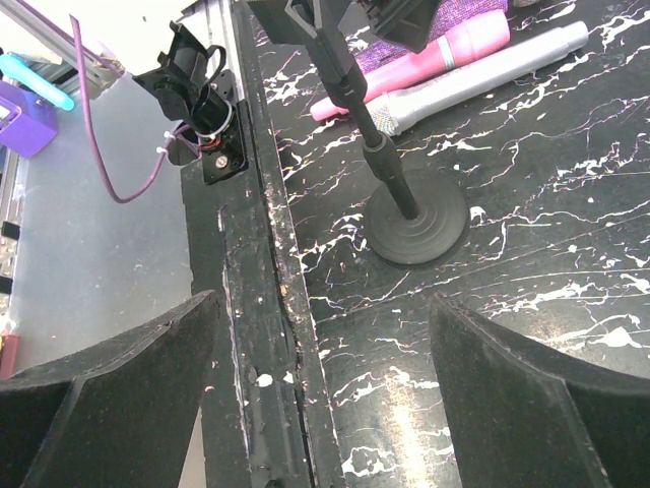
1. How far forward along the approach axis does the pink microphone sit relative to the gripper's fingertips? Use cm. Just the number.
35.9
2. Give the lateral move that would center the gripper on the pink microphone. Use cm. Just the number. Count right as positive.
+16.7
